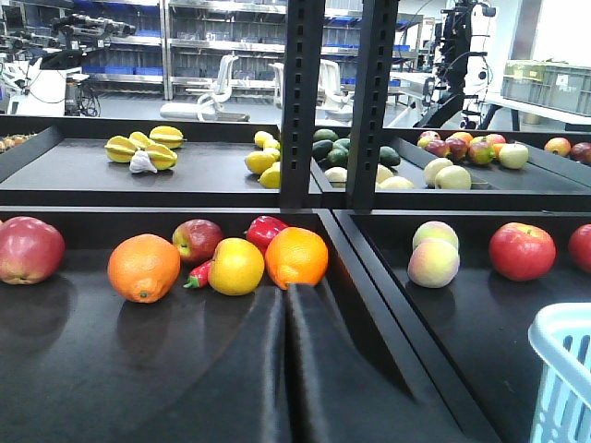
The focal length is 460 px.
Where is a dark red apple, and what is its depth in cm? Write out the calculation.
Pixel: (31, 245)
Opposite edges: (32, 218), (32, 283)
Span in the image = 283 - 218 = 65 px
Physical span ≈ 9.2 cm
Distance = focal length × physical span / span in the image = 460 × 9.2 / 65 = 65.1 cm
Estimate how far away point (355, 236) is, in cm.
71.9
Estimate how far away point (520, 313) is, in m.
0.66
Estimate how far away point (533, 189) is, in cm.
123.1
